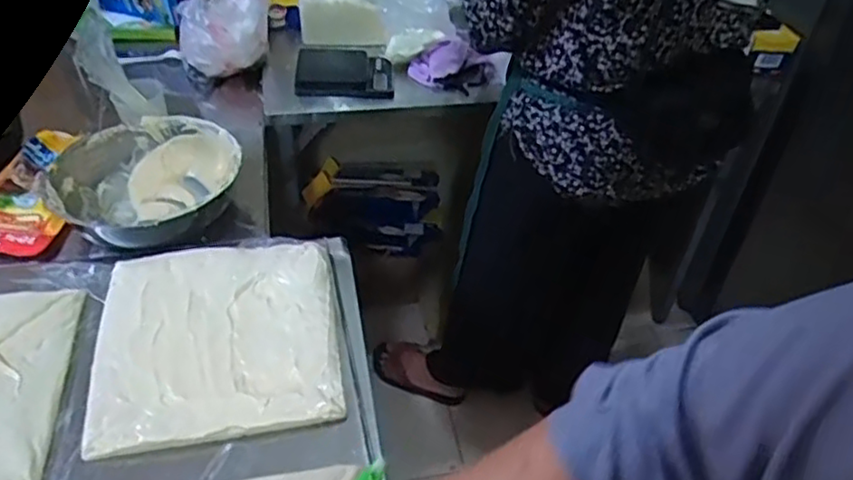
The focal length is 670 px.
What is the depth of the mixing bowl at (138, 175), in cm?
98.6
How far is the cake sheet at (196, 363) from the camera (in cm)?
74.5
